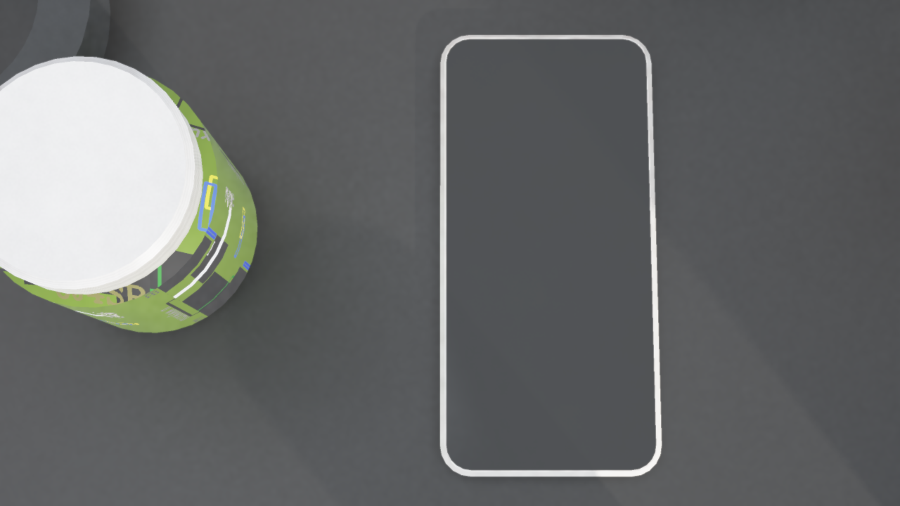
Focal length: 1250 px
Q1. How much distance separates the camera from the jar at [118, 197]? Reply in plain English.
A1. In camera coordinates, the jar at [118, 197] has a depth of 33.1 centimeters.

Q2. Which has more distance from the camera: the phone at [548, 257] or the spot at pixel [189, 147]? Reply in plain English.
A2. Of the spot at pixel [189, 147] and the phone at [548, 257], the camera is farther from the phone at [548, 257].

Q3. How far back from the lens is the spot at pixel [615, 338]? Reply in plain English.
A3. The spot at pixel [615, 338] sits 41.6 centimeters from the camera.

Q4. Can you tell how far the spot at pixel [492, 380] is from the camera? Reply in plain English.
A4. The depth at the spot at pixel [492, 380] is 41.4 centimeters.

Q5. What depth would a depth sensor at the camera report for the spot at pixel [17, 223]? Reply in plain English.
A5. The estimated depth of the spot at pixel [17, 223] from the camera is 33.0 centimeters.

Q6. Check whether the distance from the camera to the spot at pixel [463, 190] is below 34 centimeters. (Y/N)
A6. N

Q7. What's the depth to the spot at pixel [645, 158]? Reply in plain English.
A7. The spot at pixel [645, 158] is at a depth of 42.6 centimeters.

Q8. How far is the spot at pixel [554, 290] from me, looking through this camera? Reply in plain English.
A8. The spot at pixel [554, 290] has a depth from the camera of 41.9 centimeters.

